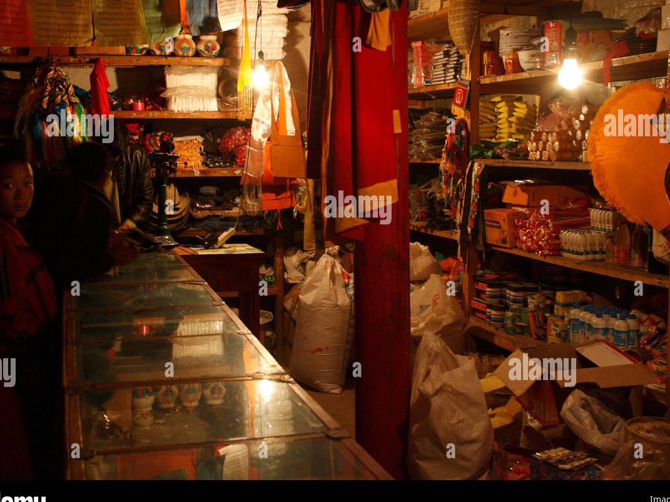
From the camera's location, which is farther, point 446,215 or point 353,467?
point 446,215

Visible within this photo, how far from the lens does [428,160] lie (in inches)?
215

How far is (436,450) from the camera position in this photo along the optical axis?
123 inches

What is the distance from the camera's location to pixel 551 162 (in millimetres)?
3993

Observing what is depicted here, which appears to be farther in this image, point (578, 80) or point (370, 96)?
point (578, 80)

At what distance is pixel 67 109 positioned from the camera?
5422 mm

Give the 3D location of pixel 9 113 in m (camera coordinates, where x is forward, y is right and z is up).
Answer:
(5.63, -2.53, 1.07)

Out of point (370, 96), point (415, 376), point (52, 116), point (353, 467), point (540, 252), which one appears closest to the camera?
point (353, 467)

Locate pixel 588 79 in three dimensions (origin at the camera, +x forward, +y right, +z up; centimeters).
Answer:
(414, 149, 101)

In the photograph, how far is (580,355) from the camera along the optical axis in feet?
11.7

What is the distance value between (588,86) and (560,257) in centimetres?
113

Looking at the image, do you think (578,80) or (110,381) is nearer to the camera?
(110,381)

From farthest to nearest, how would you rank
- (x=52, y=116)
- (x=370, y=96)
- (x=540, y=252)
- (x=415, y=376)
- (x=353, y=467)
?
(x=52, y=116) → (x=540, y=252) → (x=415, y=376) → (x=370, y=96) → (x=353, y=467)

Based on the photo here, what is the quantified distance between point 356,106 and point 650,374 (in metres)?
1.83

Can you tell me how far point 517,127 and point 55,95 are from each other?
339cm

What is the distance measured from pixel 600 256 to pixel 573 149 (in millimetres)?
603

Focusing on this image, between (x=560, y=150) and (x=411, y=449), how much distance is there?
73.0 inches

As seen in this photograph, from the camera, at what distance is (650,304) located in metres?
3.78

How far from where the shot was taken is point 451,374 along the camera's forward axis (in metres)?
3.16

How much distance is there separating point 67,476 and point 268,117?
4489mm

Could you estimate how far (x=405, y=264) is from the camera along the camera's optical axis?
3.17m

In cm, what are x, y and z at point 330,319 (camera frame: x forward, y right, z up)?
(516, -3, -49)

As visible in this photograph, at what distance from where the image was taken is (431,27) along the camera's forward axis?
5.56 meters
